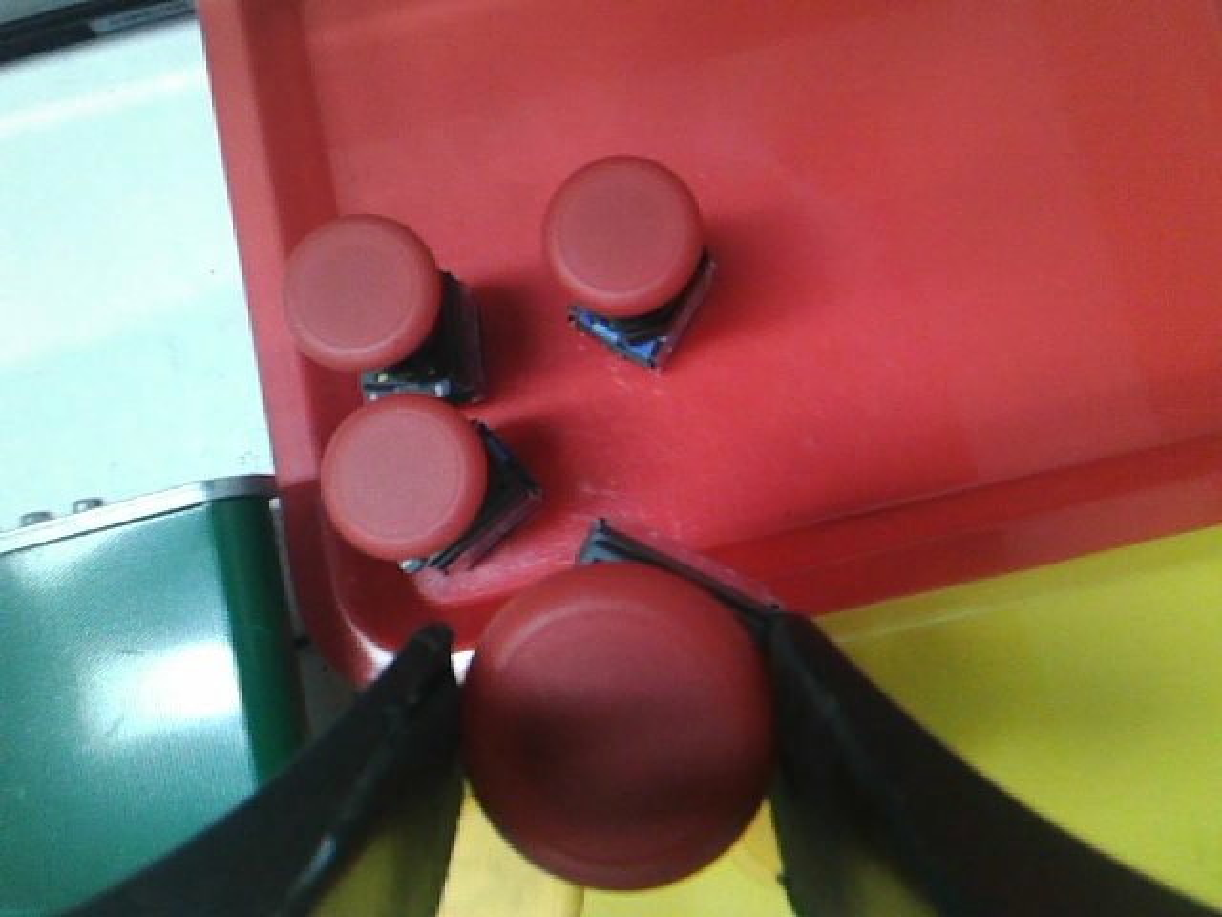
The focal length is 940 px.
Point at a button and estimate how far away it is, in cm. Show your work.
Pixel: (363, 281)
Endpoints: (283, 292), (440, 292)
Apparent span = 440 - 283 = 157 px
Actual span ≈ 3.7 cm
Distance from the camera = focal length × actual span / apparent span = 940 × 3.7 / 157 = 22.2 cm
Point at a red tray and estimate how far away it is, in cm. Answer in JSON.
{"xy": [944, 373], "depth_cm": 28.3}
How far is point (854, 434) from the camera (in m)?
0.282
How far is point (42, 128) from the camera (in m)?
0.322
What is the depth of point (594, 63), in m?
0.309
